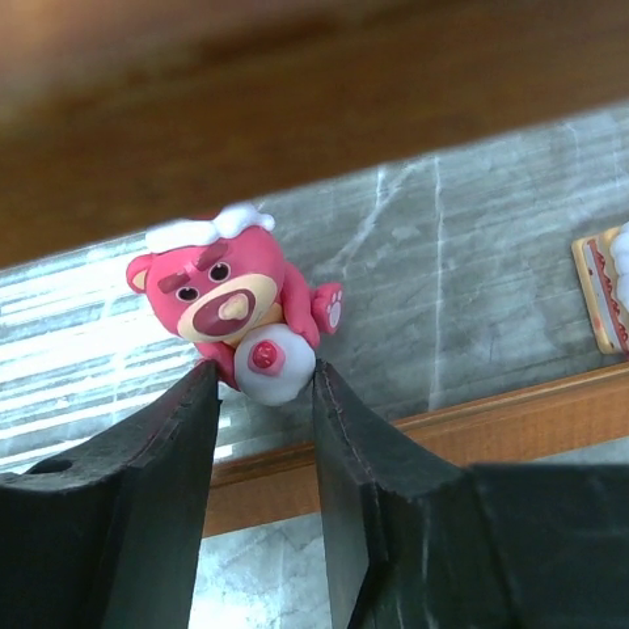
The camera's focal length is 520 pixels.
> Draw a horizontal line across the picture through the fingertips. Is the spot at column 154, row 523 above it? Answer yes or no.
no
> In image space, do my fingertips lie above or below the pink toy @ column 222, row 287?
below
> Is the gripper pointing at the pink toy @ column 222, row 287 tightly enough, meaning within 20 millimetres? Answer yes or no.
no
